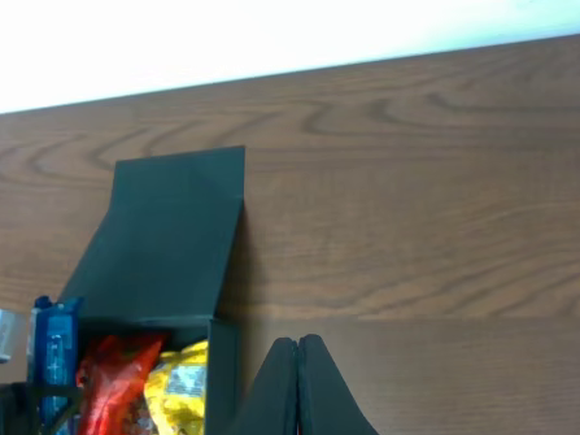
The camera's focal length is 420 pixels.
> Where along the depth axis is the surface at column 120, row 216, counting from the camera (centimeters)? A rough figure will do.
~58 cm
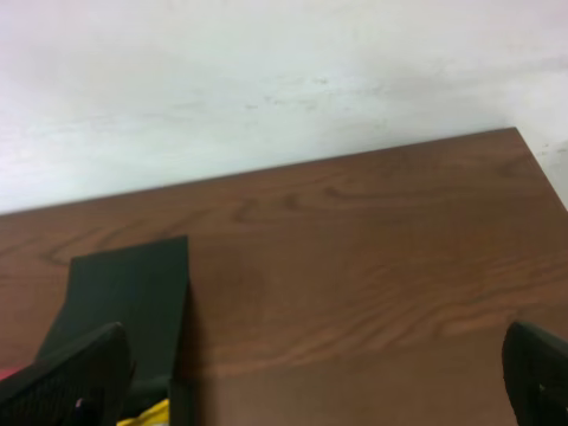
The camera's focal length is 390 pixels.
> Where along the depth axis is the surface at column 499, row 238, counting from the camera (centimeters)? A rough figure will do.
~60 cm
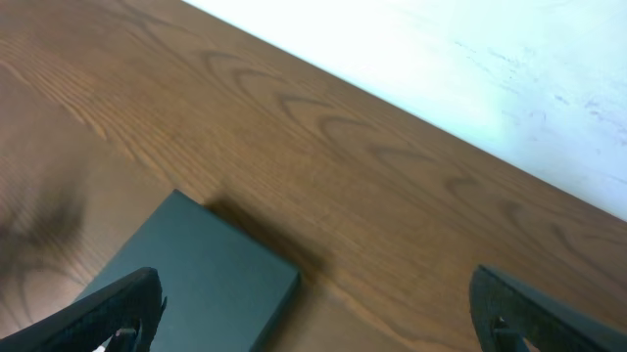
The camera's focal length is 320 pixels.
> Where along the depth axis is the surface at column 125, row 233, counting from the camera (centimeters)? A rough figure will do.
~48 cm
